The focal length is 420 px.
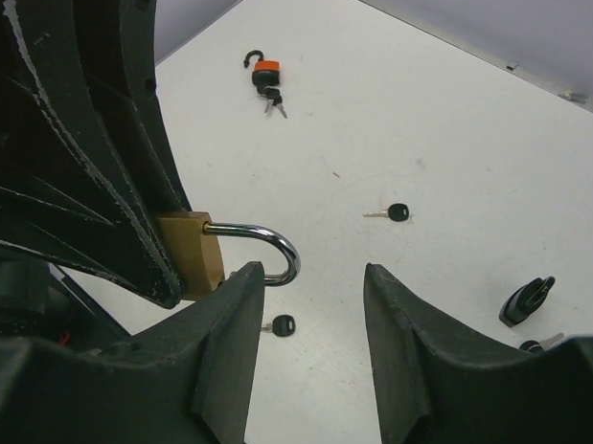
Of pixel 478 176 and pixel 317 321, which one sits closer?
pixel 317 321

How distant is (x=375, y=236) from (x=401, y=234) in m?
0.037

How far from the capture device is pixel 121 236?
15.3 cm

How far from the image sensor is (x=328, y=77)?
2.322 ft

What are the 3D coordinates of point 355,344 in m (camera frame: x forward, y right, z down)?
(0.504, 0.073, 0.150)

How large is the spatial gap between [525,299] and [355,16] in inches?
23.40

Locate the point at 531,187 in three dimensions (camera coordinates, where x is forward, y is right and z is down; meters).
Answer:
(0.587, 0.344, -0.051)

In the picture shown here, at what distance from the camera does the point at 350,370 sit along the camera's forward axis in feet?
1.608

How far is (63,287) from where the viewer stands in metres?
0.553

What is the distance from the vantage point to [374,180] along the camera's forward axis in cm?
60.8

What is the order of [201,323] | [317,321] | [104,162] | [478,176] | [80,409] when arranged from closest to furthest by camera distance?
[80,409]
[201,323]
[104,162]
[317,321]
[478,176]

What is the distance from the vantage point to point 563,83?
68.0 centimetres

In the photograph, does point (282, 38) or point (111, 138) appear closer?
point (111, 138)

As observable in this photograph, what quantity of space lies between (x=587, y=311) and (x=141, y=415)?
1.963ft

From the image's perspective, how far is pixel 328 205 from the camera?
59.4cm

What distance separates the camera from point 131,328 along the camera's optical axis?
532 millimetres

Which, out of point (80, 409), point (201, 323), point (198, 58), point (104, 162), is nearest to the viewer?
point (80, 409)

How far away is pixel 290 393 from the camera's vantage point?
0.483 m

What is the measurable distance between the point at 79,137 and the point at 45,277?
390 millimetres

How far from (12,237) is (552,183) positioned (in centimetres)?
64.8

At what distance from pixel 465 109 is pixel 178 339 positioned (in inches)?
26.88

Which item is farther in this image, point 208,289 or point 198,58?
point 198,58

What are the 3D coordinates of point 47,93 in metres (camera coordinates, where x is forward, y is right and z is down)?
(0.124, -0.073, -0.038)
